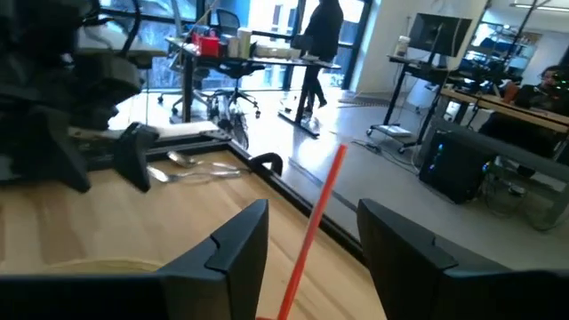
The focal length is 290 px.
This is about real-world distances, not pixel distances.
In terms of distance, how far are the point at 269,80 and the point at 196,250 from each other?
425.8 cm

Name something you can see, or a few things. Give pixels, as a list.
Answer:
- straw (316, 221)

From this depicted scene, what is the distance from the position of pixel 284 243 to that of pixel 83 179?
0.29 m

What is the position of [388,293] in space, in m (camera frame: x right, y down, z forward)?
(0.028, 0.038, 0.081)

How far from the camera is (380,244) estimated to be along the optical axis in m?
0.09

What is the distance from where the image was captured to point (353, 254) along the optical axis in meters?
0.46

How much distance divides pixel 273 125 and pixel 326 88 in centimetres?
193.6

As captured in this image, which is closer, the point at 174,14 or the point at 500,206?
the point at 500,206

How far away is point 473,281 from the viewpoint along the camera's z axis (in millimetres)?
49

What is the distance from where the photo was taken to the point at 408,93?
13.432 ft

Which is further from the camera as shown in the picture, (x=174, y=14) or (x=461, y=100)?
(x=174, y=14)

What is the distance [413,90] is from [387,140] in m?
1.12

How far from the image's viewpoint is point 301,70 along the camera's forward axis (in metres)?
4.26

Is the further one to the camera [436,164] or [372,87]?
[372,87]

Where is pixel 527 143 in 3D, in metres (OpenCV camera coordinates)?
(2.106, -0.147, 2.535)

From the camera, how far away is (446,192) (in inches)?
99.50

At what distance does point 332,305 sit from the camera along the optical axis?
37.3cm

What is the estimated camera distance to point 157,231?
429mm
